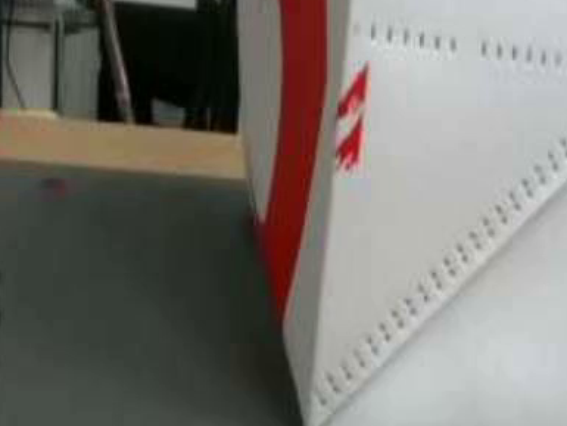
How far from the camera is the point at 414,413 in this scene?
221mm

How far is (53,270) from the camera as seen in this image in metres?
0.33

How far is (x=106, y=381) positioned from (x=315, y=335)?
76 mm

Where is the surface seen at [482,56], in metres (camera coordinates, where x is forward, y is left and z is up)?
(0.213, -0.057, 0.034)

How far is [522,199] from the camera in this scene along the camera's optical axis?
0.22m

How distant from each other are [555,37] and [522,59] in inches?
0.44

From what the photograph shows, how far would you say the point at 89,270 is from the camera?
1.107ft

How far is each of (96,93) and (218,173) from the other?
84.79 inches

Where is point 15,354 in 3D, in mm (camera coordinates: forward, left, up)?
(247, 96, -38)

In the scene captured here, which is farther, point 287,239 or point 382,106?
point 287,239

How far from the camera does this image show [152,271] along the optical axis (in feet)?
1.14

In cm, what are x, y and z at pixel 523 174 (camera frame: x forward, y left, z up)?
(21.9, -7.1, 0.8)

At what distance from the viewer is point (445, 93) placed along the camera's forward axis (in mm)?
212

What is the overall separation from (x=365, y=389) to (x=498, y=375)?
42 mm

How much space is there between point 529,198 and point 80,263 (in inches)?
8.48

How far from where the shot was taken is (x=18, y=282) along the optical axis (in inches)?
12.38

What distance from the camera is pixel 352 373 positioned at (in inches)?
8.53

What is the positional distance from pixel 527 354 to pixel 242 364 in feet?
0.33

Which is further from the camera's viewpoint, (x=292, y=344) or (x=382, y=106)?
(x=292, y=344)

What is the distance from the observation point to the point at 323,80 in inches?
8.81
